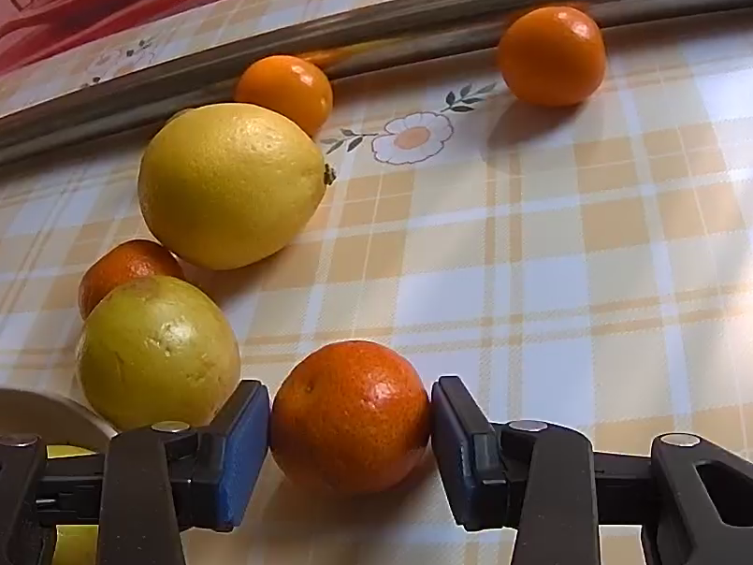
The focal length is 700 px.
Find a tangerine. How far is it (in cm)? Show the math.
Position in the image: (350, 427)
Opposite edges: (350, 340), (350, 494)
Size in pixels = 494 - 340 = 154 px
Actual size ≈ 3.1 cm
Distance = focal length · actual size / size in pixels = 700 · 3.1 / 154 = 14.1 cm
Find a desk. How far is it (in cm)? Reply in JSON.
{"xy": [710, 233], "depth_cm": 18.2}
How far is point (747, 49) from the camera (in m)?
0.226
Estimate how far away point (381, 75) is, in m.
0.297
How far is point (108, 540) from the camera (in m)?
0.067
